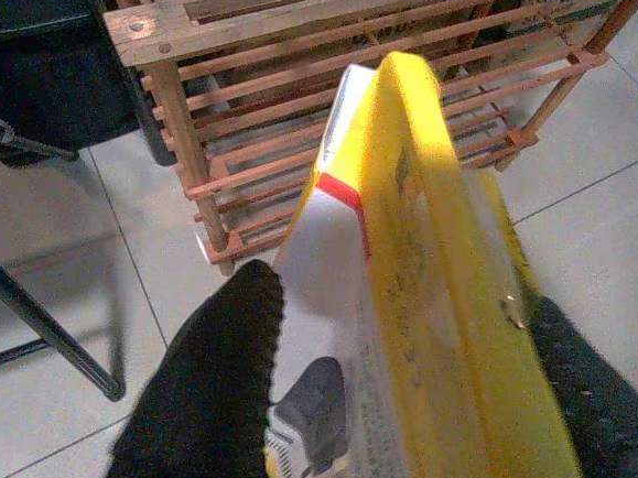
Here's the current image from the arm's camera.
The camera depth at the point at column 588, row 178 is 32.6 inches.
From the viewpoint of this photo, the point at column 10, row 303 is 16.7 inches away.
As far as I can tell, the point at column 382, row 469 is 3.5 inches from the camera.
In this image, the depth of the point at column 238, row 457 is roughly 2.4 inches.
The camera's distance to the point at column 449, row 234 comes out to 2.5 inches.
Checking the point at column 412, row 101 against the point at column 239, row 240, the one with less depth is the point at column 412, row 101.
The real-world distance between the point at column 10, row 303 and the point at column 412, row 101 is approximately 18.4 inches.
